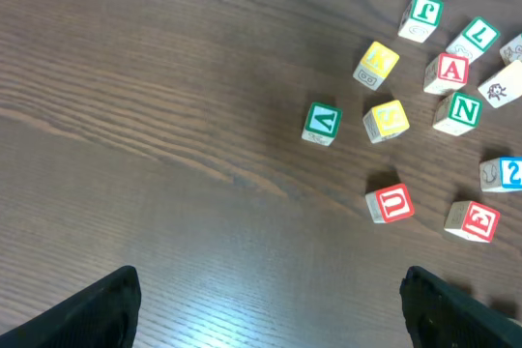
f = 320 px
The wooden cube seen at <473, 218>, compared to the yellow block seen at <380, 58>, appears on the right side in the image.
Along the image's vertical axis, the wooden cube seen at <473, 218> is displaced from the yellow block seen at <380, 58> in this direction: down.
